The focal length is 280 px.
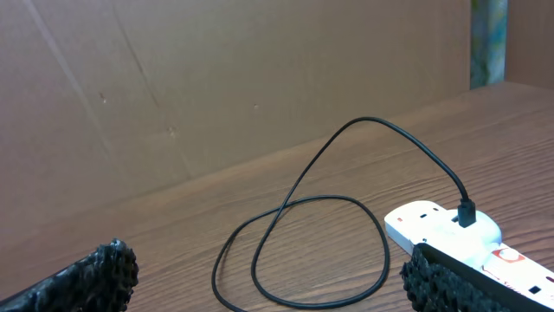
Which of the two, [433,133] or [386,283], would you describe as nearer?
[386,283]

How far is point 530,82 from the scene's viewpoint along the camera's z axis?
566 millimetres

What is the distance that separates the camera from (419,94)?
24.58 inches

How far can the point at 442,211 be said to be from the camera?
1.014ft

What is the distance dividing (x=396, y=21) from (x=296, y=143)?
0.321 m

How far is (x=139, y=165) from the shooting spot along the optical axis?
62.6 centimetres

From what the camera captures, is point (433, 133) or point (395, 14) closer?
point (433, 133)

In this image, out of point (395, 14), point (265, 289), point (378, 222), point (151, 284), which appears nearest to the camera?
point (265, 289)

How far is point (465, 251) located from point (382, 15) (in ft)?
1.608

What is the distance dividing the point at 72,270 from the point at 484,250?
27.8 centimetres

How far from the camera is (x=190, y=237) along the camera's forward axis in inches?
17.56

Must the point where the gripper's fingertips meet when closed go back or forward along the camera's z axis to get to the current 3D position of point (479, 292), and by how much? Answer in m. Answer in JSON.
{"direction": "back", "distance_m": 0.030}

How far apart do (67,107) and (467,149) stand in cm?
74.0

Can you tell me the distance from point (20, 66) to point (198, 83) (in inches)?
13.23

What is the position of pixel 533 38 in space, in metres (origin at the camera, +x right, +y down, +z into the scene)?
(0.503, -0.225, 0.541)

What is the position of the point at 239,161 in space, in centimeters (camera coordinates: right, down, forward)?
(-8.0, 1.6, 64.3)

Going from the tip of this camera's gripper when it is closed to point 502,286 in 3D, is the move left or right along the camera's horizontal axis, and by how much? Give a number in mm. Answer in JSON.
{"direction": "right", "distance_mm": 54}

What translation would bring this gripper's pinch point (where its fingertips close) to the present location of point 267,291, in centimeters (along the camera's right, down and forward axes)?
(-0.8, 11.7, 21.7)

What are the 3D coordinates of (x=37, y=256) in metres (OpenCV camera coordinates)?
(-0.467, 0.200, 0.549)

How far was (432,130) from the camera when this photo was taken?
1.681 ft

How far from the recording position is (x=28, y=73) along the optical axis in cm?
54.1

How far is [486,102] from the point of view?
21.42 inches

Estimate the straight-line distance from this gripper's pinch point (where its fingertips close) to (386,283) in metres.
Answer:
0.232

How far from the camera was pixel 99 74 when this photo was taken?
553mm

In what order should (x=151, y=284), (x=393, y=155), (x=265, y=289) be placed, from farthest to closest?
(x=393, y=155) > (x=151, y=284) > (x=265, y=289)

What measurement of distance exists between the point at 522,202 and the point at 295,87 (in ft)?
1.363
